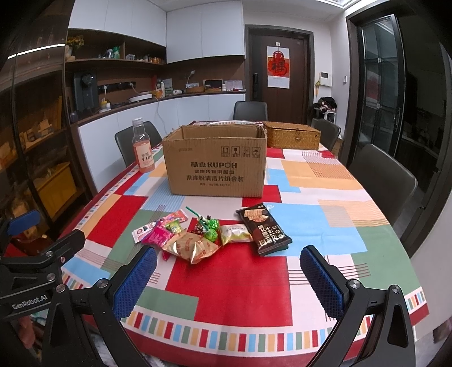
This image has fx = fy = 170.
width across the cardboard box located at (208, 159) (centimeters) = 22.6
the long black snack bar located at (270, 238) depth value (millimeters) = 275
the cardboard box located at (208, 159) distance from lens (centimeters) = 37.0
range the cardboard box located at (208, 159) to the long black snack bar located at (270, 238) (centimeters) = 20.9
